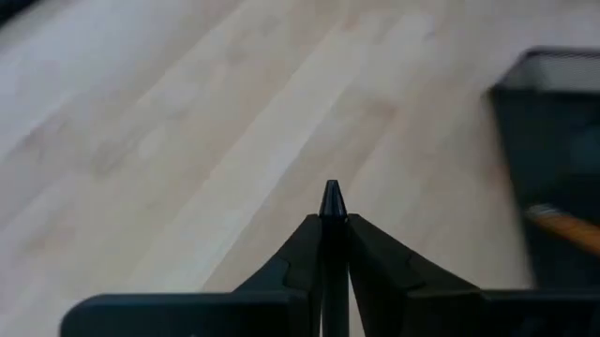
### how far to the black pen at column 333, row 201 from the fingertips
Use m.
0.010 m.

